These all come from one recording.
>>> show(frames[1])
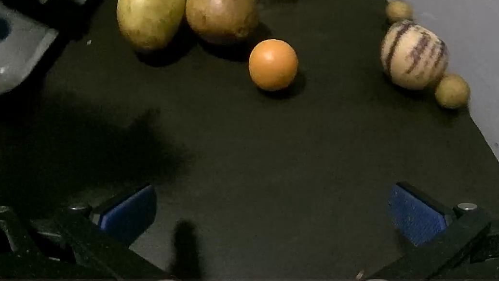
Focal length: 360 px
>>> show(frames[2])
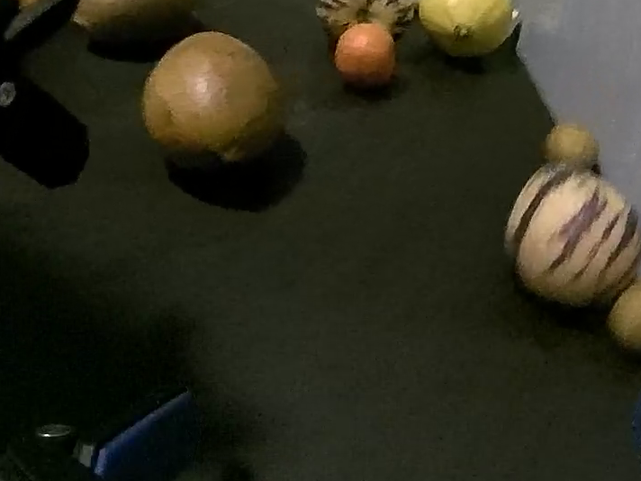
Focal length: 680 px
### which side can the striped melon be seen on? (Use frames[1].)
Right

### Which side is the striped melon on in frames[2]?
Right

